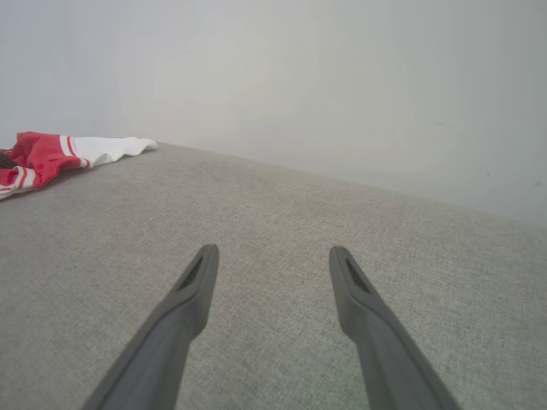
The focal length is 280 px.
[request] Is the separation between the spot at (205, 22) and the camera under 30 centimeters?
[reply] no
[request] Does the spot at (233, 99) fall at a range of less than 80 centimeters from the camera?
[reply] yes
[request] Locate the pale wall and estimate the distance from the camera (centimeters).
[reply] (304, 86), 50 centimeters
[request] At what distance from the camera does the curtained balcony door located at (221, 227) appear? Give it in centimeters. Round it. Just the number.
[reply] not in view
